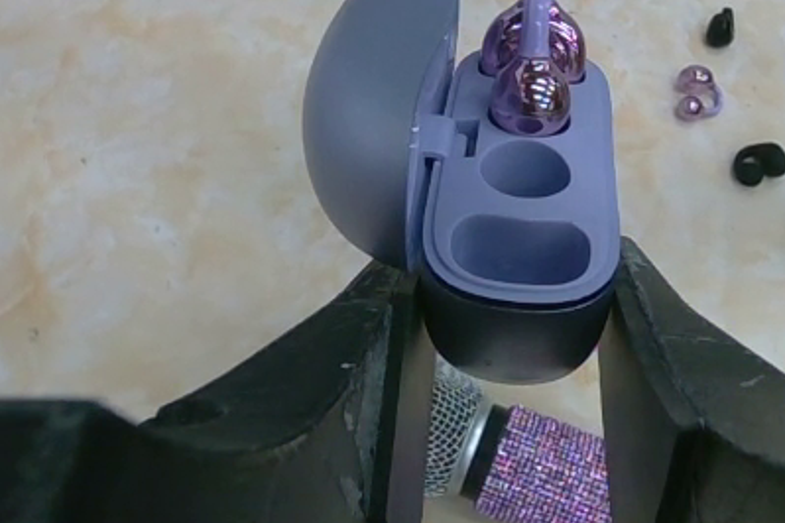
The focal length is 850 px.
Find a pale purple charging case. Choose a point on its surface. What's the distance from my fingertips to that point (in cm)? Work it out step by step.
Where the fingertips would meet: pixel (513, 258), depth ~ 14.9 cm
Pale purple charging case: pixel (473, 205), depth ~ 11.6 cm
Forward = object depth - fingertip depth = 11.6 - 14.9 = -3.3 cm
Right of the fingertips ~ -0.6 cm
Down from the fingertips ~ -1.1 cm
Total distance = sqrt(forward**2 + right**2 + down**2) = sqrt((-3.3)**2 + (-0.6)**2 + (-1.1)**2) = 3.5 cm
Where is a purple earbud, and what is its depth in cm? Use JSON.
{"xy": [532, 87], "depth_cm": 13.0}
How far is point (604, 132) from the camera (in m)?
0.132
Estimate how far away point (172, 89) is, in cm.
43.0
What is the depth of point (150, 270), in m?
0.374
